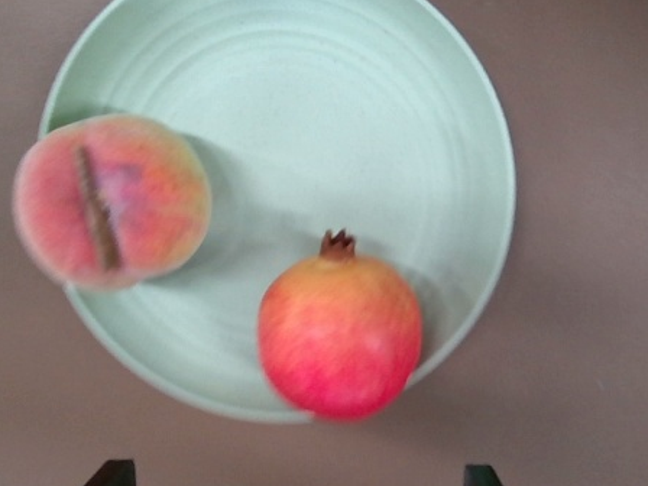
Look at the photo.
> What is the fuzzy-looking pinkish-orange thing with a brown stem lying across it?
It looks like a peach.
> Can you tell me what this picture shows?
A peach and a pomegranate sit on a pale green plate on a brownish surface, seen from above.
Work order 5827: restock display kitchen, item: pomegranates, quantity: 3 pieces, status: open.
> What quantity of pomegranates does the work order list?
3 pieces
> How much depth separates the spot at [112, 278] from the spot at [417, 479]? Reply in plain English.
0.089 meters farther.
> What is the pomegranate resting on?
The pale green plate
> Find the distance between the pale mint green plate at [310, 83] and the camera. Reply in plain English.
Looks like 0.280 meters.
